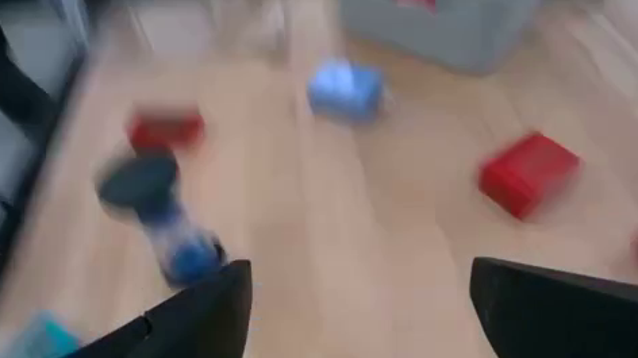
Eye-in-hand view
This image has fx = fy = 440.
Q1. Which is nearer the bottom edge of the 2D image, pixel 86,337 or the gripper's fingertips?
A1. pixel 86,337

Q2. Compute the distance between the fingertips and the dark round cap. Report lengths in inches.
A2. approximately 7.1 inches

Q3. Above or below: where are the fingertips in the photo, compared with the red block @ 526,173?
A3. below

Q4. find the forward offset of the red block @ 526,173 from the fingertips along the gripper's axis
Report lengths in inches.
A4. approximately 7.9 inches

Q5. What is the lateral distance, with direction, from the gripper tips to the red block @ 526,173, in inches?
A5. right: 5.1 inches

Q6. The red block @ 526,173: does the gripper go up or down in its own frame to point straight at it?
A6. down

